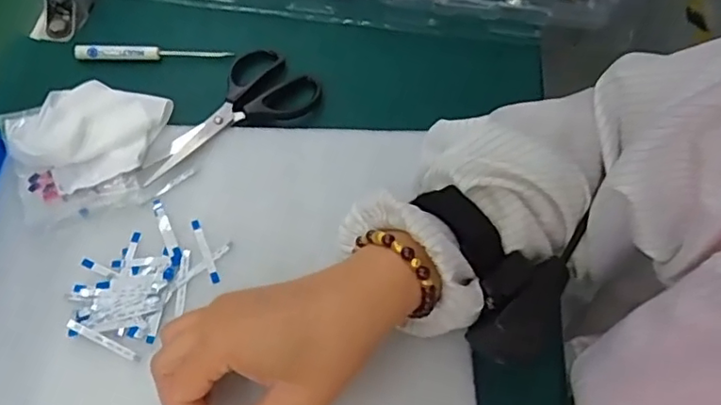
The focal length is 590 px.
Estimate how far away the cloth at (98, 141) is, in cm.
43.5
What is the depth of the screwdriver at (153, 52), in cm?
49.9
